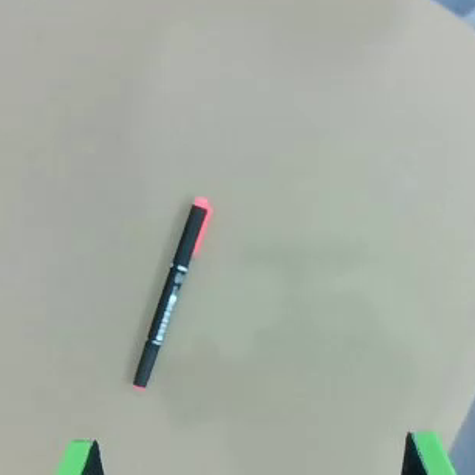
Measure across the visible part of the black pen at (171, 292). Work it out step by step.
Physical span ≈ 13.3 cm
Endpoints: (136, 387), (205, 200)
Span in the image = √((205 − 136)² + (387 − 200)²) = 199 px
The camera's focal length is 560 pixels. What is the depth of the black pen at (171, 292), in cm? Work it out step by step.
Distance from the camera = focal length × physical span / span in the image = 560 × 13.3 / 199 = 37.4 cm
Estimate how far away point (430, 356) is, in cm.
41.6
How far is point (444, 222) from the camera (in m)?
0.41
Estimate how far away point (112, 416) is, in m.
0.38
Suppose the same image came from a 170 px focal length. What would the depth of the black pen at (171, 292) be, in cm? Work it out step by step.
Distance from the camera = focal length × physical span / span in the image = 170 × 13.3 / 199 = 11.4 cm
